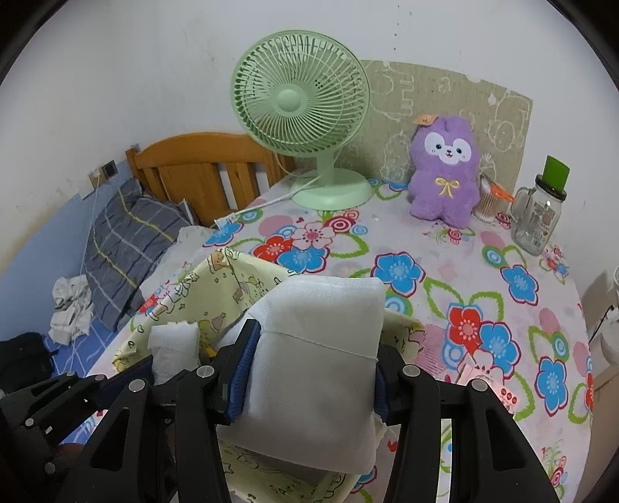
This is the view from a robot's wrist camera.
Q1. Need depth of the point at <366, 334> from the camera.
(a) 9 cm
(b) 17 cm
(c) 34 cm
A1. a

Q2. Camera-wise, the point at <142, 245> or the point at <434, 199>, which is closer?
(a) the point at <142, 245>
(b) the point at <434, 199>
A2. b

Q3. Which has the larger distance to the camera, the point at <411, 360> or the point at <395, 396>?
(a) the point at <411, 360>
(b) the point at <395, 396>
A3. a

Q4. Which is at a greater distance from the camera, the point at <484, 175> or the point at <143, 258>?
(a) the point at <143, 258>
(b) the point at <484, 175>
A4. a

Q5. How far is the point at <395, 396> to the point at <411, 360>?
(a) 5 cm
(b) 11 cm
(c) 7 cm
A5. c

